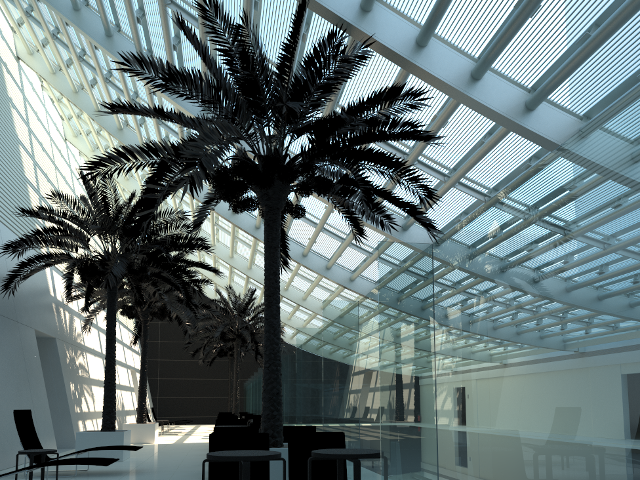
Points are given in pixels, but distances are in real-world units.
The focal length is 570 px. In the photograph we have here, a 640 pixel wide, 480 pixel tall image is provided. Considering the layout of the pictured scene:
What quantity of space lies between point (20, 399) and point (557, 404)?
40.9 feet

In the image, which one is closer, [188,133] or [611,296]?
[611,296]

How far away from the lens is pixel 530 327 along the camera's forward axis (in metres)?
3.44

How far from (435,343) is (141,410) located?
51.0 ft

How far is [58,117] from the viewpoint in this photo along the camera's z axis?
2626cm

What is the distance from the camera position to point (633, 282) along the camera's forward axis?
8.58 ft

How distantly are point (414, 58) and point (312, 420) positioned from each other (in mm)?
6181

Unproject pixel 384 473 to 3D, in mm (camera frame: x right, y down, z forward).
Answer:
(547, 1957, 4569)

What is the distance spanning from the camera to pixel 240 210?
359 inches

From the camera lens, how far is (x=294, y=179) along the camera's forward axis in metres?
8.92

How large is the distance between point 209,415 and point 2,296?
25215 millimetres

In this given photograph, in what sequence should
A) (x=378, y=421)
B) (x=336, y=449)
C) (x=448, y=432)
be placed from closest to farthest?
(x=448, y=432)
(x=336, y=449)
(x=378, y=421)

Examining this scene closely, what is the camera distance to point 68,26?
16791mm

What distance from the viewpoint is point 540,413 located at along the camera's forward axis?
3230 millimetres

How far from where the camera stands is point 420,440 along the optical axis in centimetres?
470

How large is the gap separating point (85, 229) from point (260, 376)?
969cm

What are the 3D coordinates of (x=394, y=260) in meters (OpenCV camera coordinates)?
(0.66, 0.19, 5.11)

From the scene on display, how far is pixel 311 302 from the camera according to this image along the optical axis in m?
26.4

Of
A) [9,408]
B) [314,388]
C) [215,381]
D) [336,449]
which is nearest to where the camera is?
[336,449]

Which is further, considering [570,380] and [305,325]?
[305,325]

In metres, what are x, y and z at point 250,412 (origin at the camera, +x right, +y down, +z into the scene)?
(-3.32, 8.10, 26.12)

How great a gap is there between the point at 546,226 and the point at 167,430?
2494 cm

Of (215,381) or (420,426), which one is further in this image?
(215,381)
